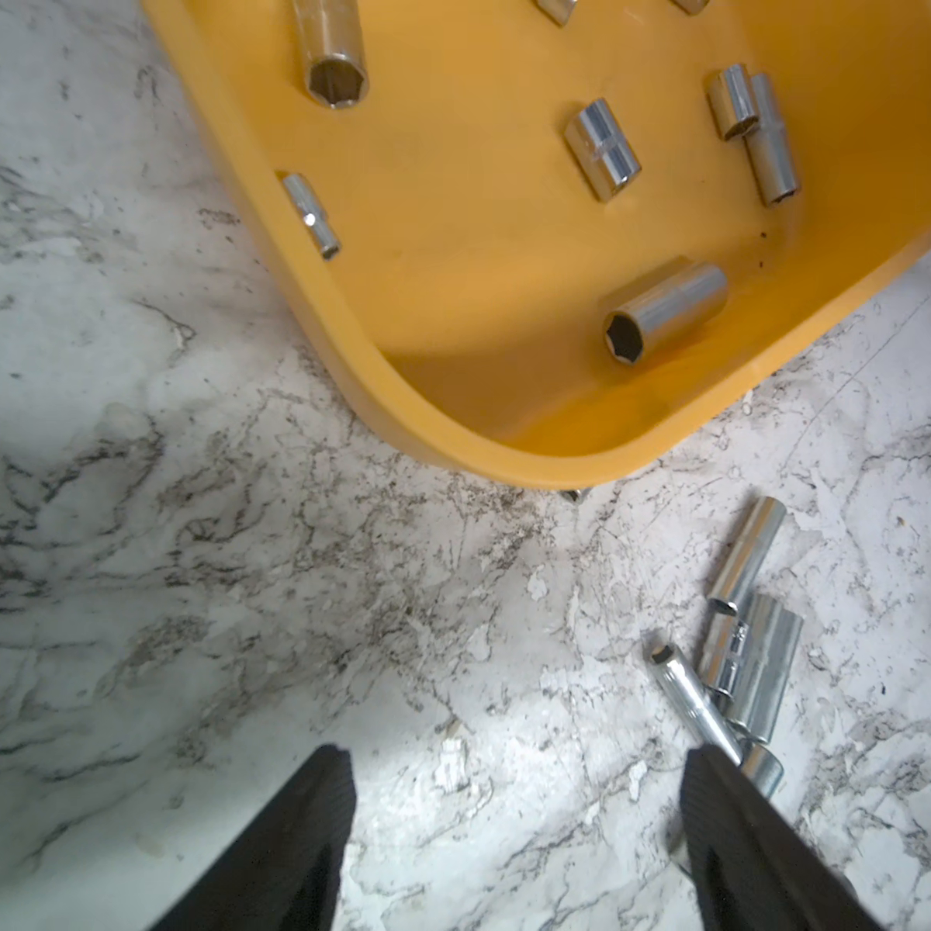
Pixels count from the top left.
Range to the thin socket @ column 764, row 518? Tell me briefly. Depth: 19.6 cm.
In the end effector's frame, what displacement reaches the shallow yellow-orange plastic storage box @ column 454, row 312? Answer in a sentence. The move is 1.5 cm to the left, 5.8 cm up and 9.9 cm forward.
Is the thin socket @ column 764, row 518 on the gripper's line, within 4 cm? No
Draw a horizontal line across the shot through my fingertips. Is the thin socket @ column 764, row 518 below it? No.
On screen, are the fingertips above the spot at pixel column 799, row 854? Yes.
